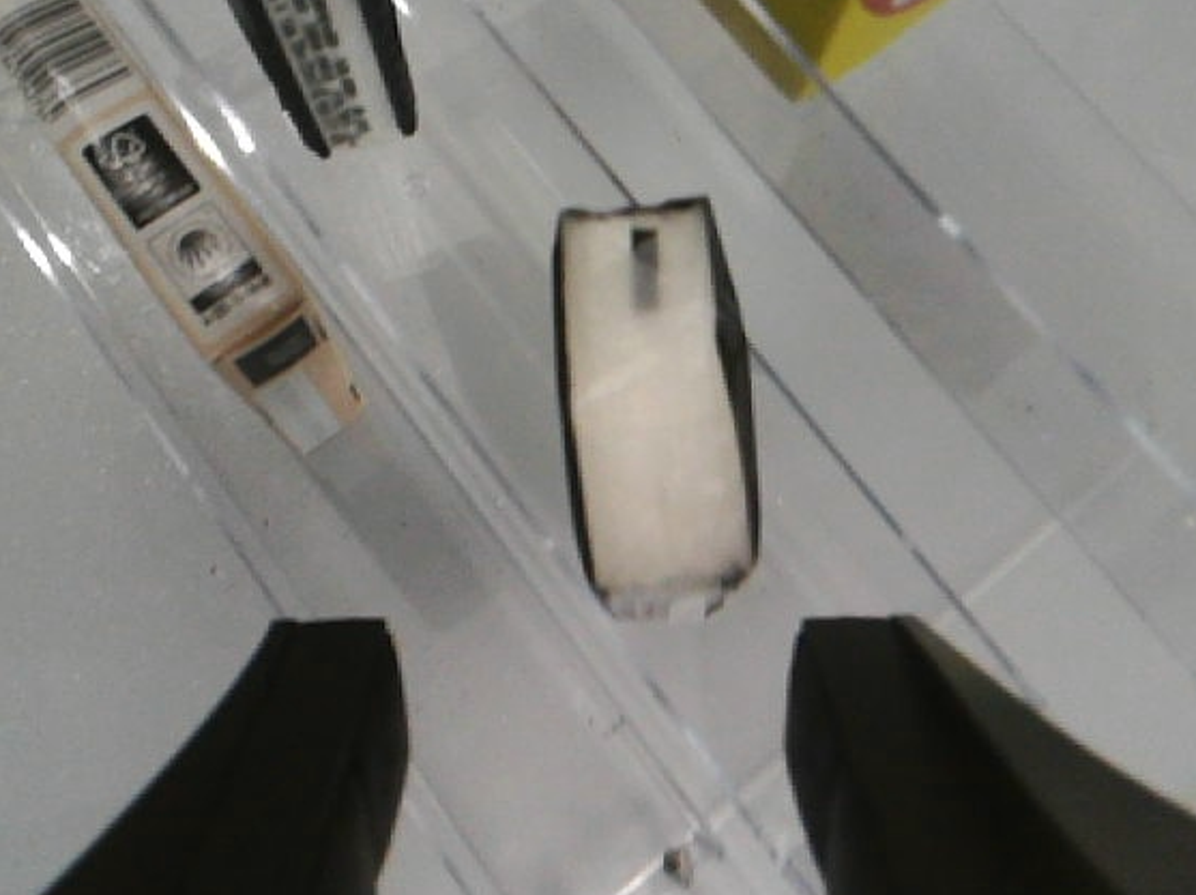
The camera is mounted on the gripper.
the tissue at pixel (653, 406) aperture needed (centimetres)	3
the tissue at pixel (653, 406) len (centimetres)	6
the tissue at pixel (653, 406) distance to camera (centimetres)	15
